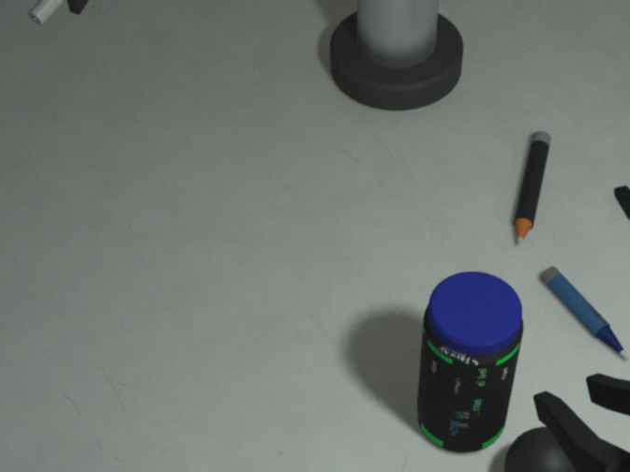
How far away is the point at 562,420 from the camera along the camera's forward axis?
1.811 ft

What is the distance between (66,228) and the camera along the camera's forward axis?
103.9cm

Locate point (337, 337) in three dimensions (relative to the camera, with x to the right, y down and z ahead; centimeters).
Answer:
(1.9, 8.6, 95.1)

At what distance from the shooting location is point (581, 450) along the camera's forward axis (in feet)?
1.662

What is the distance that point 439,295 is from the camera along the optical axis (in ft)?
2.592

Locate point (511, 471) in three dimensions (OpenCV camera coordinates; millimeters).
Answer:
(143, 172, 817)

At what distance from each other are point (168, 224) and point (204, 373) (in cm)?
17.0

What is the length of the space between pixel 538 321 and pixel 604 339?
5.7 centimetres

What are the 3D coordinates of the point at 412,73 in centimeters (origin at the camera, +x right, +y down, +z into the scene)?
(9.7, -16.1, 111.0)

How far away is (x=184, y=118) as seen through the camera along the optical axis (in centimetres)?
112.9

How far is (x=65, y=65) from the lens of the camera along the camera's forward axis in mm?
1186

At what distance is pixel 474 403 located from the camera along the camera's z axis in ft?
2.671

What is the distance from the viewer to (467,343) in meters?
0.764

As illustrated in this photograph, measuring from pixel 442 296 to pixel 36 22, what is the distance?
1.324 feet

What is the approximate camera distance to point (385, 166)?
107.8 centimetres
